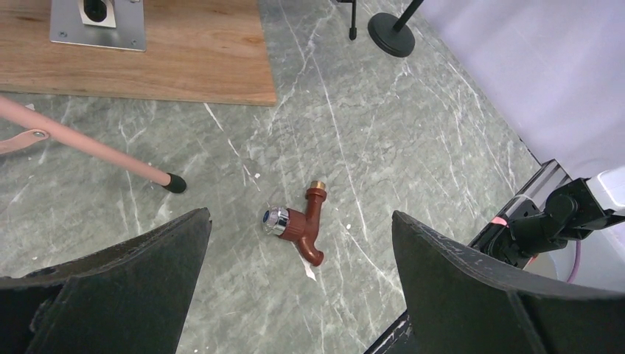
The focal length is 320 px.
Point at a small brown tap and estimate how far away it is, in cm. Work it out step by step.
Location: (290, 224)
Edge pixels: (262, 220), (318, 223)
Span in the image = √((318 - 262)² + (223 - 220)²) = 56 px
Actual span ≈ 7.0 cm
Depth = focal length × actual span / span in the image = 320 × 7.0 / 56 = 40.0 cm
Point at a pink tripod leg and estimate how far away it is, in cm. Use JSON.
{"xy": [24, 117], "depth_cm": 21.6}
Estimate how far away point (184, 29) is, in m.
0.451
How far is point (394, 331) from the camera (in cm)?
40.6
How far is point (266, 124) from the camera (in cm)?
45.7
